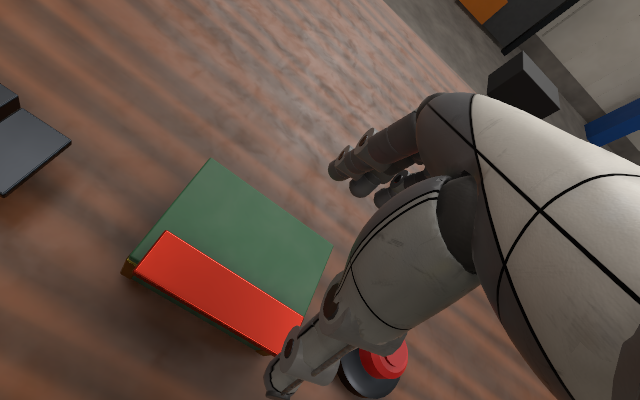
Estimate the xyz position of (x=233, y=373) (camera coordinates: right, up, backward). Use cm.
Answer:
(-8.4, -16.8, -33.9)

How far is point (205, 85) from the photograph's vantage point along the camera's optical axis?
453 millimetres

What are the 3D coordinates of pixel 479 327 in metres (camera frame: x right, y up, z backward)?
(0.255, -0.204, -0.560)

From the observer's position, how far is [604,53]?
162.03 inches

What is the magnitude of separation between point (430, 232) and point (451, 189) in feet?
0.04

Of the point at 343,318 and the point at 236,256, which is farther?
the point at 236,256

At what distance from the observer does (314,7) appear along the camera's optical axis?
2.164 feet

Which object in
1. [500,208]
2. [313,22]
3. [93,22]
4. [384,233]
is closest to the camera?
[500,208]

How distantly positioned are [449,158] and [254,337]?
9.35 inches

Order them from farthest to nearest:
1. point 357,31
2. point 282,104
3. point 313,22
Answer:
point 357,31 > point 313,22 > point 282,104

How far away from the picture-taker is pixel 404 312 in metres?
0.09

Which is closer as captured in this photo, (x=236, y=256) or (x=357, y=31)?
(x=236, y=256)

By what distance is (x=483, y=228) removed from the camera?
72mm

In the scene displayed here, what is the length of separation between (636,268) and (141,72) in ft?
1.54

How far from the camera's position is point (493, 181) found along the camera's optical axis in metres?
0.07

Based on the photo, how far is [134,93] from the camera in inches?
15.58

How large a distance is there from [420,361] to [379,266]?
1.448ft

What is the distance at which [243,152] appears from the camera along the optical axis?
0.45 metres

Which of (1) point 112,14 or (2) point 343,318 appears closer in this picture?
(2) point 343,318

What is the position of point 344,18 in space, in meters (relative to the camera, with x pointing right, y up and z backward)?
(0.049, 0.364, -0.703)

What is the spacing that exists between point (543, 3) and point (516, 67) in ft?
10.89

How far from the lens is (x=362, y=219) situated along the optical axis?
1.681 ft

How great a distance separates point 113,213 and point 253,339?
18.4 centimetres
